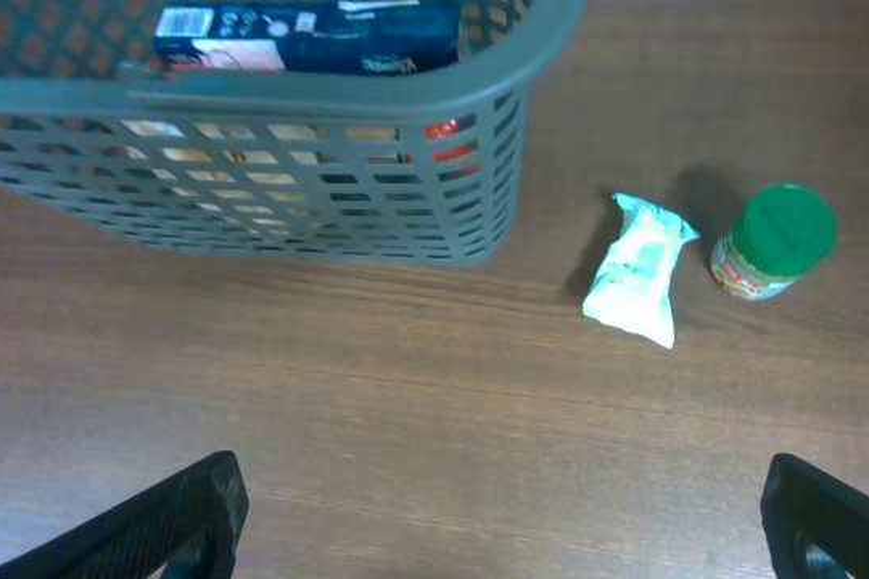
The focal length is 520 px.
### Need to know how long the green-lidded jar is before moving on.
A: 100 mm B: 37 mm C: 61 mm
A: 100 mm

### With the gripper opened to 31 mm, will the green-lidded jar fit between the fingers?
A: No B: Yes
A: No

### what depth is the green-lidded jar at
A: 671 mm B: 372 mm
B: 372 mm

